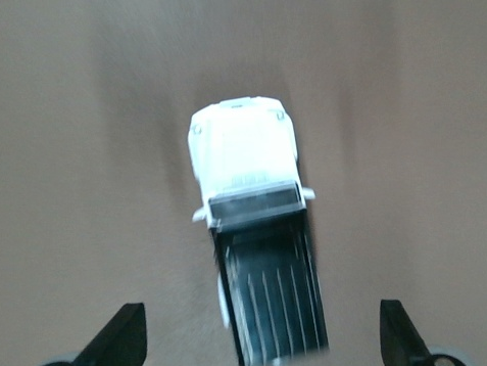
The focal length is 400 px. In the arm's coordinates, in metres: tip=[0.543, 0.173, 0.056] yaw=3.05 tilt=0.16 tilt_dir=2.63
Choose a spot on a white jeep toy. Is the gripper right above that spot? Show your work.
White jeep toy: at (256, 246)
Going straight down, the gripper lands at: (264, 307)
Offset right in the image ≈ -0.002 m
Offset up in the image ≈ 0.026 m
Image right, in the arm's axes = (cos(yaw), sin(yaw)) = (cos(3.05), sin(3.05)) = (-0.996, 0.091)
Image up, in the arm's axes = (-sin(yaw), cos(yaw)) = (-0.091, -0.996)
Move = offset right * image right + offset up * image up = -0.002 * (-0.996, 0.091) + 0.026 * (-0.091, -0.996) = (0.000, -0.026) m
New position = tip + move = (0.543, 0.173) + (0.000, -0.026) = (0.543, 0.147) m
Length of the move = sqrt(0.000^2 + (-0.026)^2) = 0.026 m
Lined up (within 0.02 m)? 0.026 >= 0.02, so no
